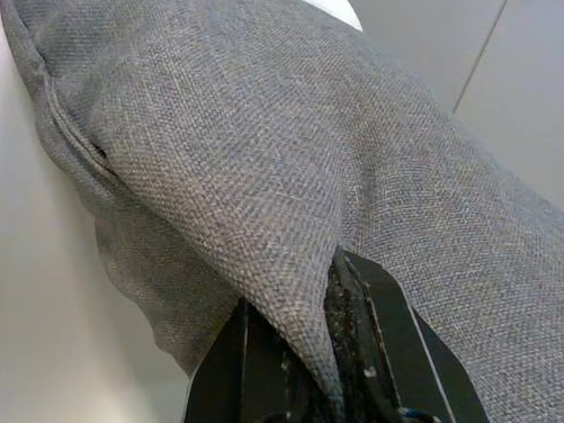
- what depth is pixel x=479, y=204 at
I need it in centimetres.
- about 12.0 cm
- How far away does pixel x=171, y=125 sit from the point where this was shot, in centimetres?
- about 9.6 cm
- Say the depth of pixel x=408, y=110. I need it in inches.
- about 5.5 in
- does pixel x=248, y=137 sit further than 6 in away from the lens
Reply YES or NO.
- NO
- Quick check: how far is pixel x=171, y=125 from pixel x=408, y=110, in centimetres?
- about 7.6 cm
